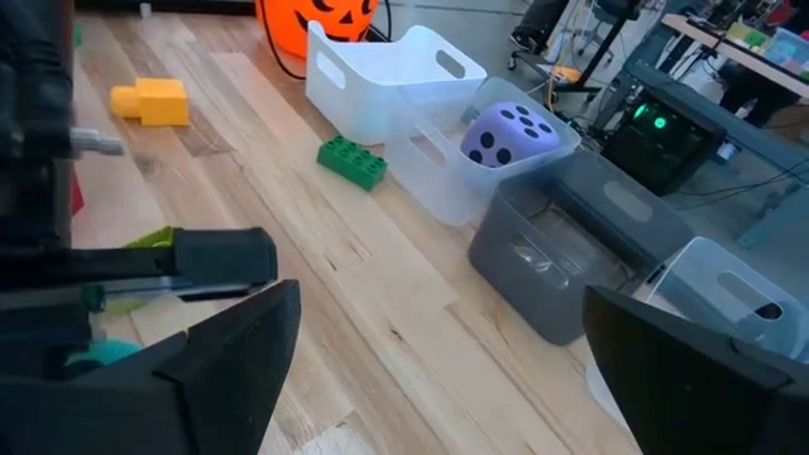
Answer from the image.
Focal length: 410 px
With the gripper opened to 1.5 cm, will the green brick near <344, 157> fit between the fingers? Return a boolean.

False

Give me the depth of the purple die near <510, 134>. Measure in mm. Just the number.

419

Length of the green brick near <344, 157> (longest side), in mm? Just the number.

67

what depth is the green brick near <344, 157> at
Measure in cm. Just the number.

40.5

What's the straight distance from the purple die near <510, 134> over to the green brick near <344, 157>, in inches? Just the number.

6.7

